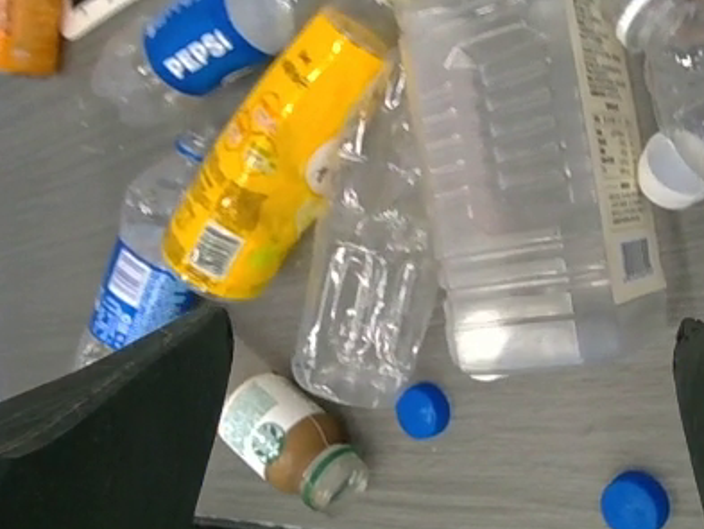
[request] Camera distance of the blue caps at pixel x=423, y=409?
[reply] 42.8 cm.
[request] How far away does the surface at x=489, y=8 sit from the point where this was shot?
[reply] 29.8 cm.
[request] Which one is closer up, the surface at x=341, y=445 or the surface at x=2, y=54?
[reply] The surface at x=341, y=445.
[request] Give the depth of the surface at x=532, y=90 relative to the camera.
[reply] 29.1 cm.
[request] If I drew a straight line from the blue caps at pixel x=423, y=409 to the surface at x=489, y=8, how long would it be?
[reply] 22.3 cm.
